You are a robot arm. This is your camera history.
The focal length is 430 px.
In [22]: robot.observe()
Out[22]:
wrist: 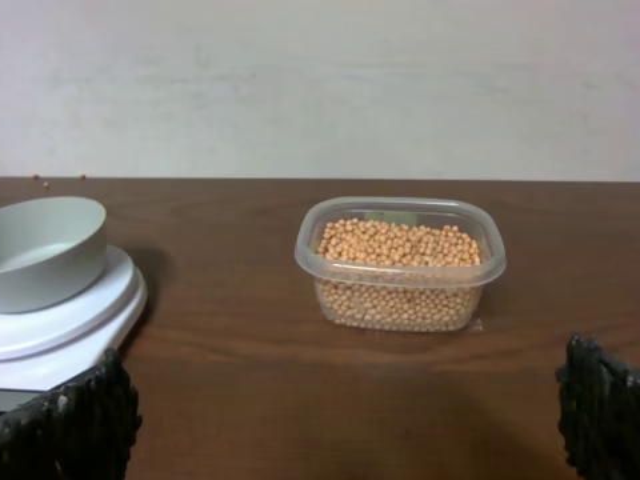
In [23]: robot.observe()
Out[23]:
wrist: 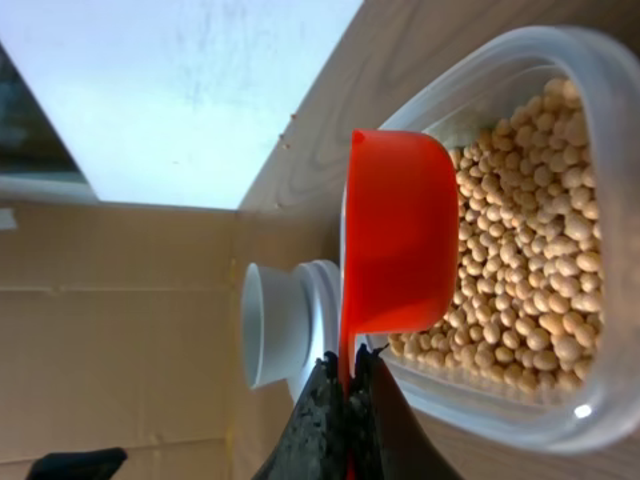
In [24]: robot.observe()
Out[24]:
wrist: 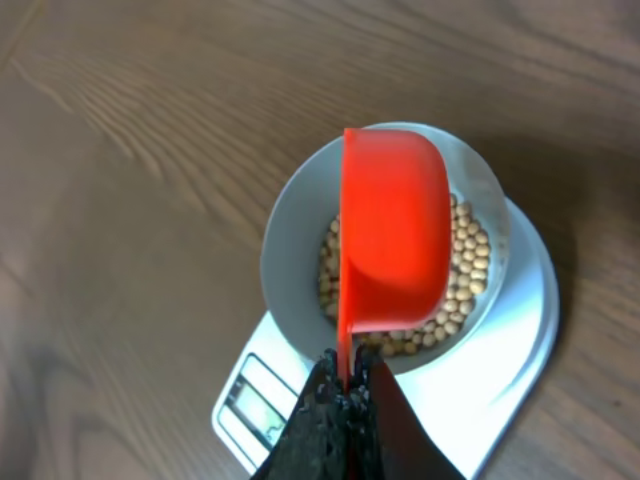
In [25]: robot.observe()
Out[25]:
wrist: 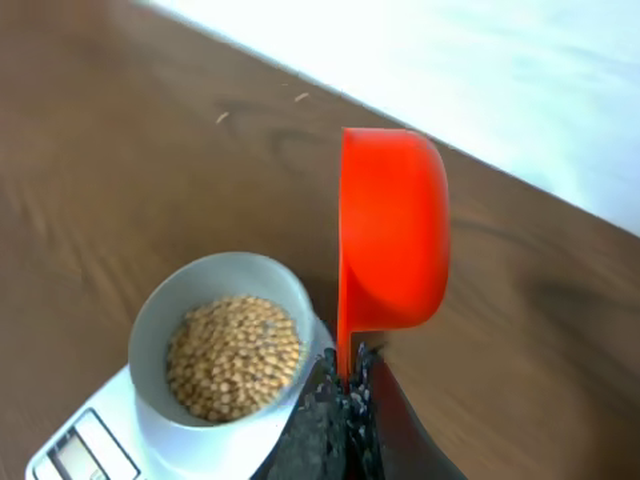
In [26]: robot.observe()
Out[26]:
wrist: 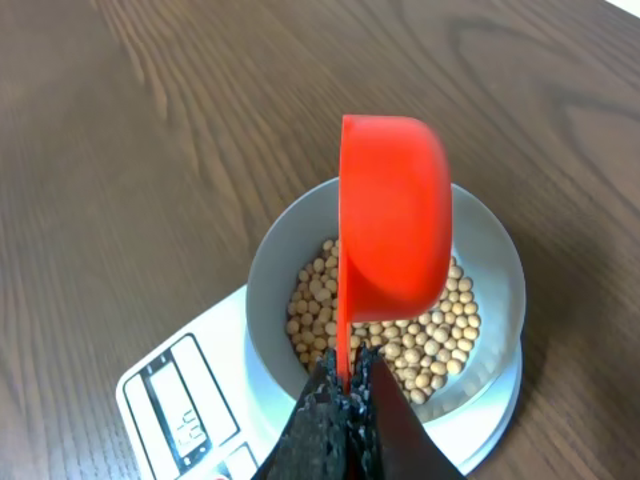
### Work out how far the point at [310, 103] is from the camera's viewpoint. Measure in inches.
14.2 inches.

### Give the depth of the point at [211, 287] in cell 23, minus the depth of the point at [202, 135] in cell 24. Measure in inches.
30.7 inches.

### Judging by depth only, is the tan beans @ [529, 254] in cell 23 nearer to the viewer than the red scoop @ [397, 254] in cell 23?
Nope.

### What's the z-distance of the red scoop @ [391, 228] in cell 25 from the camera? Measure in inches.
3.9 inches.

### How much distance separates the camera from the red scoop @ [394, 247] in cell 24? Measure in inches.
4.0 inches.

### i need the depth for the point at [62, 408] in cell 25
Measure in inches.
14.0 inches.

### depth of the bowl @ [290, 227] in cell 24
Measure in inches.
9.3 inches.

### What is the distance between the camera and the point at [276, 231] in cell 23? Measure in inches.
28.6 inches.

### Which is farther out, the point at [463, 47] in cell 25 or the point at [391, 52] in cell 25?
The point at [391, 52] in cell 25.

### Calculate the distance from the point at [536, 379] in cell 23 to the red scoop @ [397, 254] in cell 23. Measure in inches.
3.0 inches.

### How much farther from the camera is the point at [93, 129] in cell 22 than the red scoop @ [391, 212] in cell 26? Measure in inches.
20.8 inches.

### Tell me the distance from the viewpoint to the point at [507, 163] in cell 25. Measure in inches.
16.8 inches.

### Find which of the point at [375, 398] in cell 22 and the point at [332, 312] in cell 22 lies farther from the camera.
The point at [332, 312] in cell 22.

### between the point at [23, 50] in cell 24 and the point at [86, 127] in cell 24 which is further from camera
The point at [23, 50] in cell 24.

